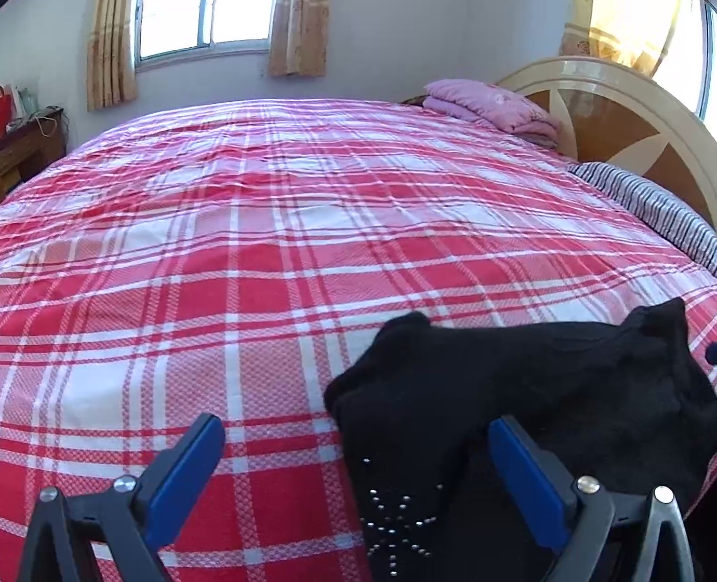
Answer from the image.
The camera is separated from the folded pink blanket near (x=494, y=104) by one hundred two centimetres.
Relative to the camera, the surface at (x=397, y=341) sits at a depth of thirteen centimetres.
The surface at (x=229, y=226) is farther from the camera than the surface at (x=159, y=291) by seven centimetres.
Seen from the camera, the surface at (x=203, y=515) lies at a depth of nine centimetres.
Of the surface at (x=318, y=167) and the surface at (x=454, y=227), the one farther from the camera is the surface at (x=318, y=167).
Measured from the camera, the surface at (x=408, y=187) is thirty-six centimetres away.
Between the folded pink blanket near (x=494, y=104) and the surface at (x=318, y=167), the distance is one hundred four centimetres.
